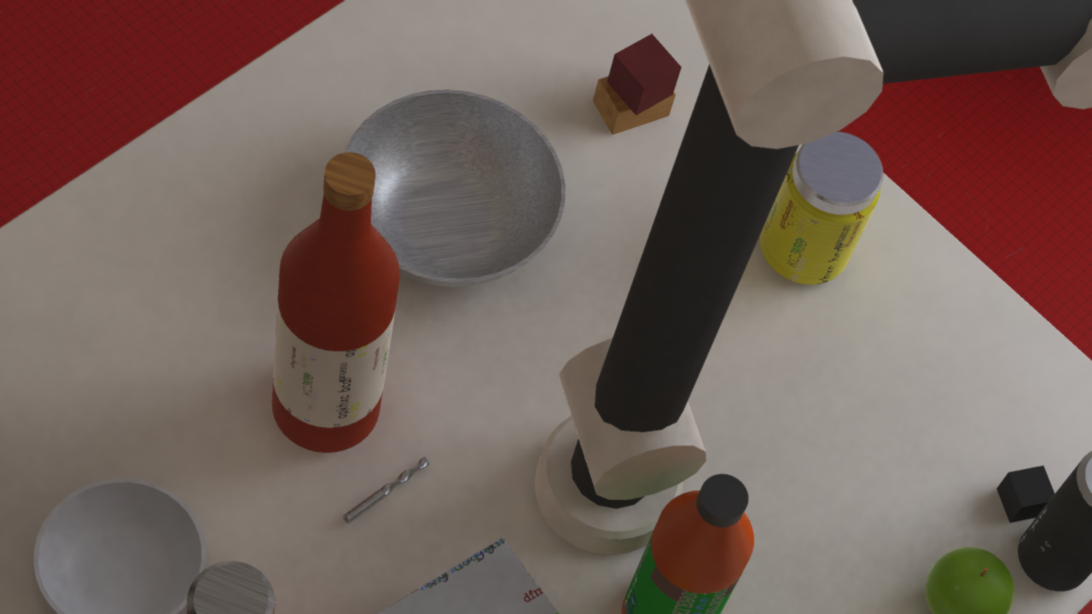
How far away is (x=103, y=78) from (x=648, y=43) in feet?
3.89

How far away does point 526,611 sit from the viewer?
1.44 metres

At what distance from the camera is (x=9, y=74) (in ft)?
8.80

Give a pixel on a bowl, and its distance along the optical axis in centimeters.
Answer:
[119,550], 149.9 centimeters

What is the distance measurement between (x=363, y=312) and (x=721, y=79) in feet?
1.25

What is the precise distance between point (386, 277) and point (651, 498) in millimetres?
265

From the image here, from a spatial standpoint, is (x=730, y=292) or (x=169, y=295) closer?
(x=730, y=292)

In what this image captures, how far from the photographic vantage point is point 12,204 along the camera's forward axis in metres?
2.60

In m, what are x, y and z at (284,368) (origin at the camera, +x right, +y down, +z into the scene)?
(-0.173, 0.041, 1.483)

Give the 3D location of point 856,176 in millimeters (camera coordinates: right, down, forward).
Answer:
(220, -93, 1592)

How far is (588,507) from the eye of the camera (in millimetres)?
1526

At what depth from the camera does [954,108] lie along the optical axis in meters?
2.85

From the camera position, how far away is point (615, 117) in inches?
67.01

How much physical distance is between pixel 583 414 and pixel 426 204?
0.28 meters

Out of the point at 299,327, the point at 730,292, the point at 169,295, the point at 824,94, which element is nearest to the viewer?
the point at 824,94

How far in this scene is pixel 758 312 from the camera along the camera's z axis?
5.448 feet

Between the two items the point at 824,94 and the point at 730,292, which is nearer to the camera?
the point at 824,94

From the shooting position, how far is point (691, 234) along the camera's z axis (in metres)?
1.23
